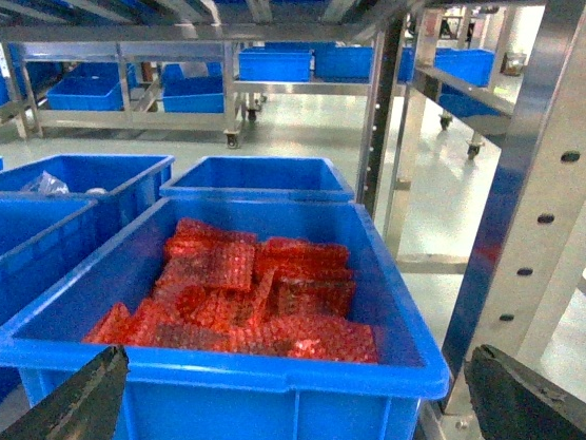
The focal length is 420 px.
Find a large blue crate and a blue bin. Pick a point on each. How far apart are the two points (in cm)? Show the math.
Large blue crate: pixel (238, 429), depth ≈ 32.6 cm
Blue bin: pixel (231, 178), depth ≈ 119.4 cm
Offset across the image ≈ 36.8 cm
Depth offset = 119.4 - 32.6 = 86.8 cm
Distance = √(offset across the image² + depth offset²) = √(36.8² + 86.8²) = 94.3 cm
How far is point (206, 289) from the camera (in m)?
0.60
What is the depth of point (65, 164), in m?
1.21
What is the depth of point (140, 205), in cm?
94.5
